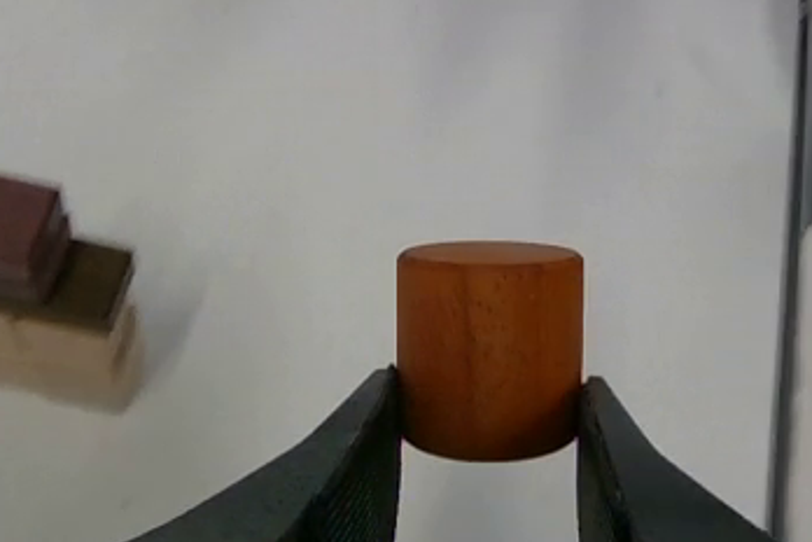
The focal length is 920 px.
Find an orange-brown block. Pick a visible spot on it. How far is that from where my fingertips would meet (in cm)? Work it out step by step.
Where the fingertips would meet: pixel (487, 390), depth ~ 14.9 cm
Orange-brown block: pixel (488, 309), depth ~ 13.2 cm
Forward = object depth - fingertip depth = 13.2 - 14.9 = -1.7 cm
Right of the fingertips ~ 0.1 cm
Down from the fingertips ~ -1.4 cm
Straight-line distance = sqrt(forward**2 + right**2 + down**2) = sqrt((-1.7)**2 + 0.1**2 + (-1.4)**2) = 2.2 cm
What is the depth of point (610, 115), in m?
0.55
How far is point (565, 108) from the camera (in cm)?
54.5
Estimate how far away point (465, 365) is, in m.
0.13
